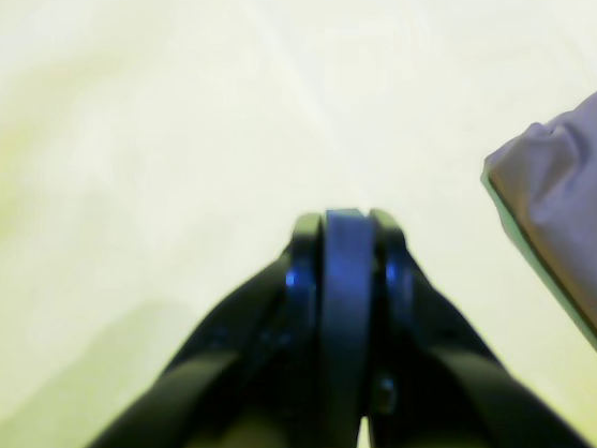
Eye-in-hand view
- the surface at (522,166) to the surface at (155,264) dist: 18.1cm
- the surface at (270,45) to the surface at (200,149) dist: 6.7cm
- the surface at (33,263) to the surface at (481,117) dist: 22.3cm
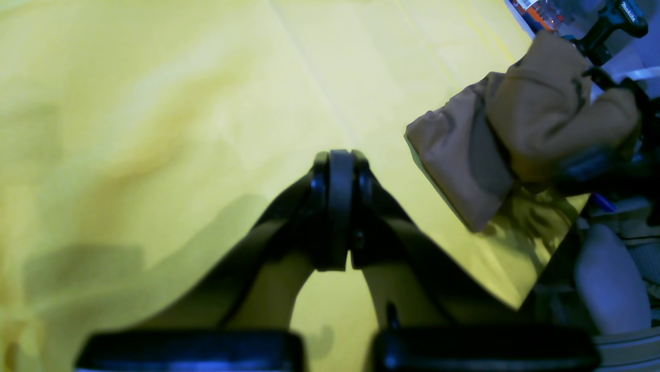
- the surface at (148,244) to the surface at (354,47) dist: 26.2cm
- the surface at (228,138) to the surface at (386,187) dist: 13.5cm
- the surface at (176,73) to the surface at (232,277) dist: 19.4cm
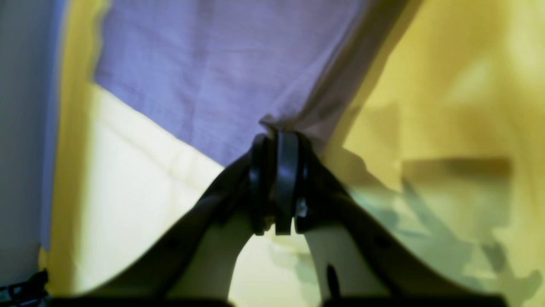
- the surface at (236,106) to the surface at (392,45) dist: 11.5cm
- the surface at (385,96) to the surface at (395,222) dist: 7.8cm
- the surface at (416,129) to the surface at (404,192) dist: 3.8cm
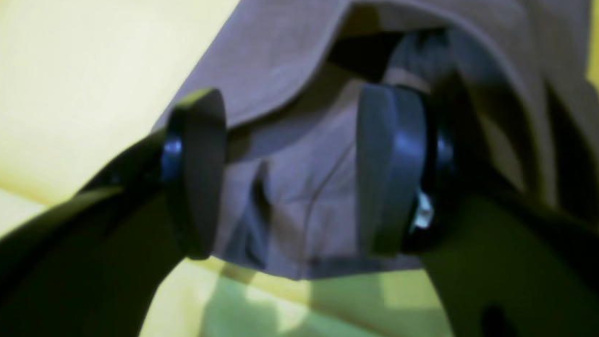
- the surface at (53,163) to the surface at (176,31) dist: 9.4cm
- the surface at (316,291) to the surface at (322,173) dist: 5.3cm
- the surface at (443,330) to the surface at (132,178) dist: 15.0cm
